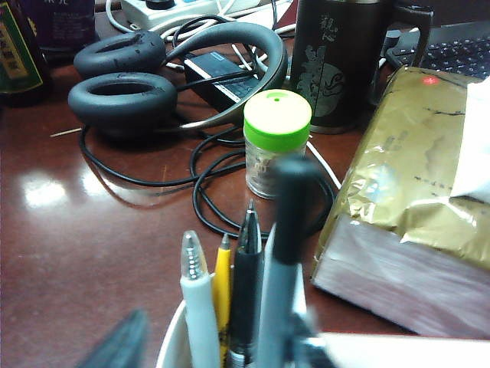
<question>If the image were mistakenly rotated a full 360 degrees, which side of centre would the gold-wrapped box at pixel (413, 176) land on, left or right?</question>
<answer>right</answer>
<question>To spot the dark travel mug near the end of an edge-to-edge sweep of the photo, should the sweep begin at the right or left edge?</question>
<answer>left</answer>
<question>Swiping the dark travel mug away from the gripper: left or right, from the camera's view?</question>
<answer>right</answer>
